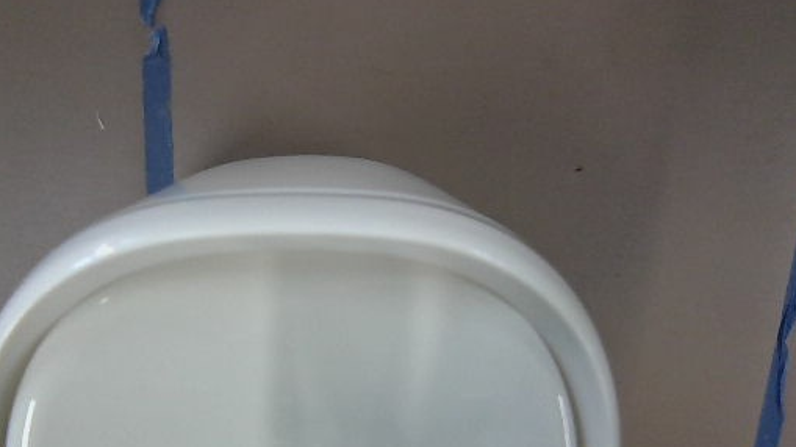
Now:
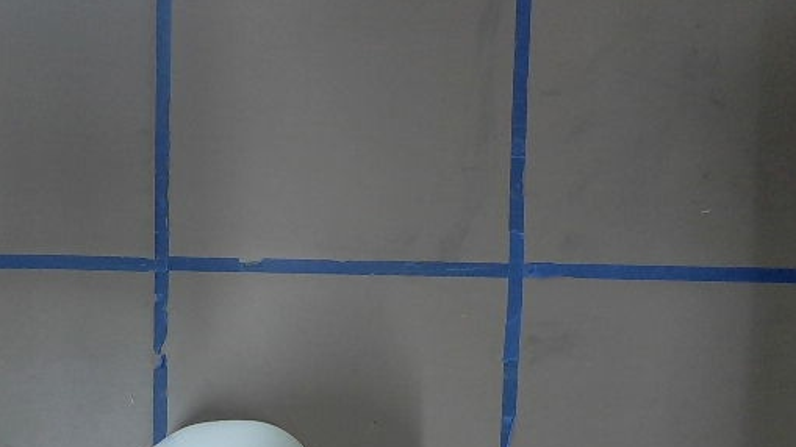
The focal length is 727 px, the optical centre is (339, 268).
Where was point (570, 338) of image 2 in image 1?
out of view
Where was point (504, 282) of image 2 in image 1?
out of view
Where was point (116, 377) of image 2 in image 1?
[65, 78]
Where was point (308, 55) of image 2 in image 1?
out of view
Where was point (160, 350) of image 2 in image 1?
[154, 19]
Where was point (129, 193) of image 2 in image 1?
out of view
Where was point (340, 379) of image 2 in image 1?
[517, 80]
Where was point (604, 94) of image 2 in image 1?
out of view
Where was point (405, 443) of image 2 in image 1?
[631, 207]
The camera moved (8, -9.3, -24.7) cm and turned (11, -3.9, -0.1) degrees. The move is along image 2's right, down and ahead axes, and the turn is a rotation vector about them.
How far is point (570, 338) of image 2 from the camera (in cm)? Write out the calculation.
Match in image 1: out of view, so can't triangulate
Depth: about 49.6 cm
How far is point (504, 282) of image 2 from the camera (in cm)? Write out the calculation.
Match in image 1: out of view, so can't triangulate
Depth: about 49.5 cm
